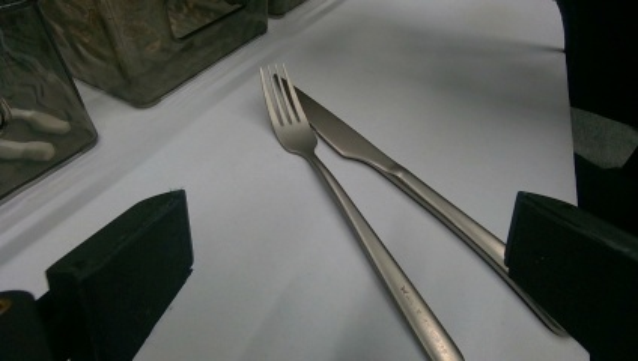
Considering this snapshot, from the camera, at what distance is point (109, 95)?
0.21 metres

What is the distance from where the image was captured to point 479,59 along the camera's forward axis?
0.31 metres

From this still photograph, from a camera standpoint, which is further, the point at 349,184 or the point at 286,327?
the point at 349,184

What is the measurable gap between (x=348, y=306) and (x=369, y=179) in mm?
76

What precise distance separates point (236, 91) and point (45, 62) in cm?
10.9

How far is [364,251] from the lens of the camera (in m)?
0.16

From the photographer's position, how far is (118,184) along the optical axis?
170 mm

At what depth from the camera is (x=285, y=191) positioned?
17.9cm

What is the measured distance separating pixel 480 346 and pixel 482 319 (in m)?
0.01

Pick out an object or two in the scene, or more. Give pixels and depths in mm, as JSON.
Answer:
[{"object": "metal fork", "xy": [354, 218], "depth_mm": 168}]

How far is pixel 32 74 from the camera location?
144 millimetres

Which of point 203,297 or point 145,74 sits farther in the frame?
point 145,74

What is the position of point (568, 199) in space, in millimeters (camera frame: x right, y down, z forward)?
(151, 11, 197)

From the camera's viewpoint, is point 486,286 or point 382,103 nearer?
point 486,286

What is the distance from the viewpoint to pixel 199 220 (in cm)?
16.2

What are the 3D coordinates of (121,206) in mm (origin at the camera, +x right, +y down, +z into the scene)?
(-99, 13, 162)

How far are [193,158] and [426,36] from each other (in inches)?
10.40

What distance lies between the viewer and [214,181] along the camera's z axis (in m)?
0.18
